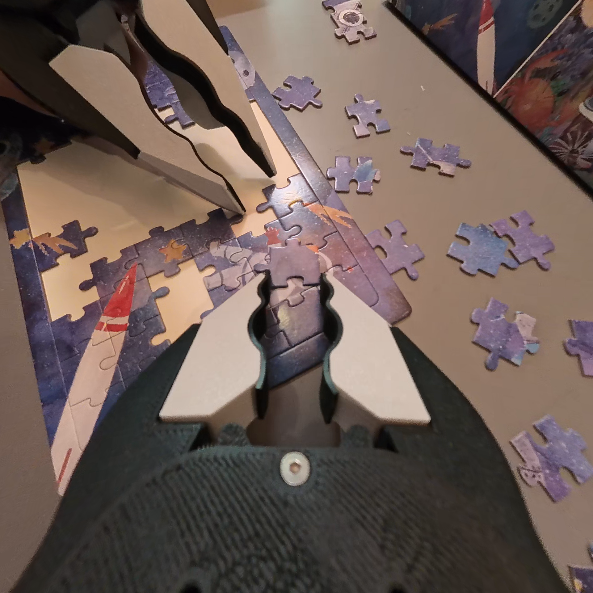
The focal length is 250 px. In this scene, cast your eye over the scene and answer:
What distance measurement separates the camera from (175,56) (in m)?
0.12

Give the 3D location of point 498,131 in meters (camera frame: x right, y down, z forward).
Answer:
(0.154, -0.126, 0.190)

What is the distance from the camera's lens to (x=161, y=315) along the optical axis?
0.16 metres

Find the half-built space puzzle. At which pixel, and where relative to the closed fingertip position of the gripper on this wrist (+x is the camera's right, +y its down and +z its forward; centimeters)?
(365,266), offset (4.5, -0.5, 0.9)

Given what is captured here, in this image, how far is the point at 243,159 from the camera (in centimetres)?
18.8

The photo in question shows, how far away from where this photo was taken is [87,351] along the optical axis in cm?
14.9

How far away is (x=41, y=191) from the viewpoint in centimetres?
18.3

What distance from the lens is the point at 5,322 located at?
0.511ft

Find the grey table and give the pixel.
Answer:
(449, 369)

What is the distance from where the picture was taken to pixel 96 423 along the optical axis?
0.14 meters

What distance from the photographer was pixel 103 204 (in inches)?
7.04

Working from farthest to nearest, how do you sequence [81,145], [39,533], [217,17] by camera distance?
[217,17] → [81,145] → [39,533]

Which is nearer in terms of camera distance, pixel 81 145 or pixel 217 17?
pixel 81 145

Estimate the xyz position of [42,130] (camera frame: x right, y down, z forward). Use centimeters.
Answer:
(-20.3, -13.2, 19.9)

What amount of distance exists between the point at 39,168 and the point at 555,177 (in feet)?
1.24

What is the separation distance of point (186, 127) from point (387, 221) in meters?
0.17

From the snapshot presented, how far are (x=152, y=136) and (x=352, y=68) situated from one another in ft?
0.61

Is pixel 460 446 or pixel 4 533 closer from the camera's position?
pixel 460 446

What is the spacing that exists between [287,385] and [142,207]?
0.16m
